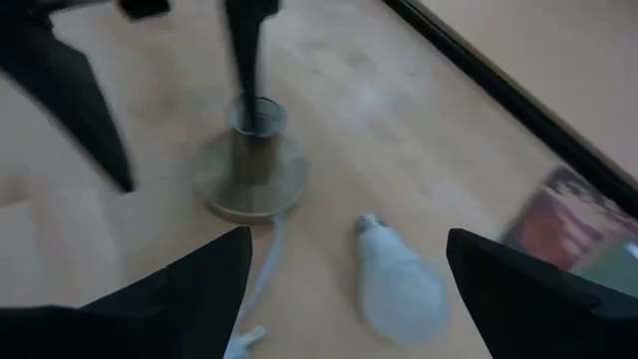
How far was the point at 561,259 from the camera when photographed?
28.8 centimetres

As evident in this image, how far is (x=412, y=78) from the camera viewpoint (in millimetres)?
409

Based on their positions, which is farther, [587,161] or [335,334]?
[587,161]

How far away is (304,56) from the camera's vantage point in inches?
15.43

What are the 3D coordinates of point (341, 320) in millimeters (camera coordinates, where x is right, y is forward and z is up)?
(14, 234, -101)

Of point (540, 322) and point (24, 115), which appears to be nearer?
point (540, 322)

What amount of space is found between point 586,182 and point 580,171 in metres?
0.027

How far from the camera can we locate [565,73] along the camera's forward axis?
489 mm

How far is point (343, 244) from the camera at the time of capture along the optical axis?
267 millimetres

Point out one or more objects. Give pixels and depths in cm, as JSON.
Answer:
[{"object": "round metal socket", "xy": [250, 174], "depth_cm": 26.0}, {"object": "lightbulb", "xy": [399, 284], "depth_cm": 25.7}]

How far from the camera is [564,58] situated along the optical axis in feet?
1.693

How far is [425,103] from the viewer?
1.266 feet

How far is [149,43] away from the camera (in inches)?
13.91

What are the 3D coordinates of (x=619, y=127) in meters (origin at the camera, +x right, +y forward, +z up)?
(0.402, 0.434, 0.073)

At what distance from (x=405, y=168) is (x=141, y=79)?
27.8 centimetres

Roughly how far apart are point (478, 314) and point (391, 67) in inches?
14.65

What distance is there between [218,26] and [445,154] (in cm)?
30.5

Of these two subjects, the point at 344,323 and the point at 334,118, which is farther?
the point at 334,118
